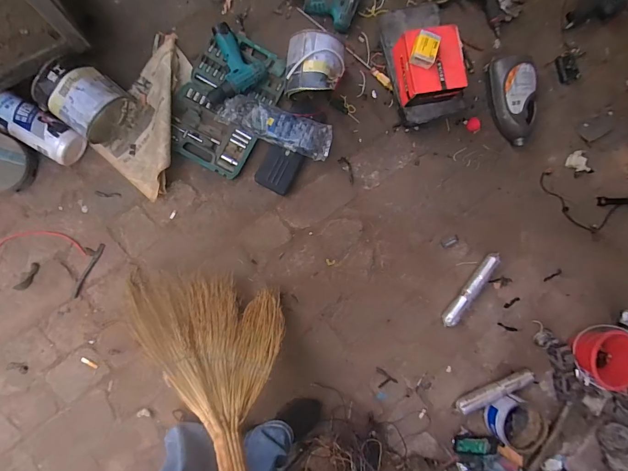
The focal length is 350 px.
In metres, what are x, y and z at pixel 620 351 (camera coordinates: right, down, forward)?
(0.949, 0.359, 1.091)

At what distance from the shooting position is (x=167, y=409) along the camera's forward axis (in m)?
0.987

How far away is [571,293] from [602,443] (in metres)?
0.490

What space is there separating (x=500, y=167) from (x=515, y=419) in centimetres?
79.9

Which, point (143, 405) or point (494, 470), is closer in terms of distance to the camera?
point (143, 405)

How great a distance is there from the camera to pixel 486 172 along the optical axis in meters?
1.100

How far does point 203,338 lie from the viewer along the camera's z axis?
0.803m

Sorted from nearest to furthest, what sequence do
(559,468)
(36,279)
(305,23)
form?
(36,279), (305,23), (559,468)

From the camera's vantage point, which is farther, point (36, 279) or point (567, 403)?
point (567, 403)

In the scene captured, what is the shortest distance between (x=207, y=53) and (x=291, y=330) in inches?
32.89

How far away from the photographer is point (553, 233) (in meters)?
1.133

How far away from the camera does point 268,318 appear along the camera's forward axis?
90.9 centimetres

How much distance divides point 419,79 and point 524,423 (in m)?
1.076

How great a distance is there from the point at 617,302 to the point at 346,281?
889 mm

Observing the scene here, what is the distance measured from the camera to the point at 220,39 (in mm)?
962

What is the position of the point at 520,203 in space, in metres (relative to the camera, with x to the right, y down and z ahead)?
(0.648, -0.102, 1.109)

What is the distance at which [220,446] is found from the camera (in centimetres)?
58.4

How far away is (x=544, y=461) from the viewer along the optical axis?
1.180 metres

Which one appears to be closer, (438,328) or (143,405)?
(143,405)

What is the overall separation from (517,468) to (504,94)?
1.124m

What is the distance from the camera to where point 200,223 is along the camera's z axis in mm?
1022

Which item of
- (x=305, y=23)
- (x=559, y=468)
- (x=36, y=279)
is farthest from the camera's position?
(x=559, y=468)

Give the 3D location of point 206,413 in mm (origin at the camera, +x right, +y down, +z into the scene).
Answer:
(-191, 314, 623)
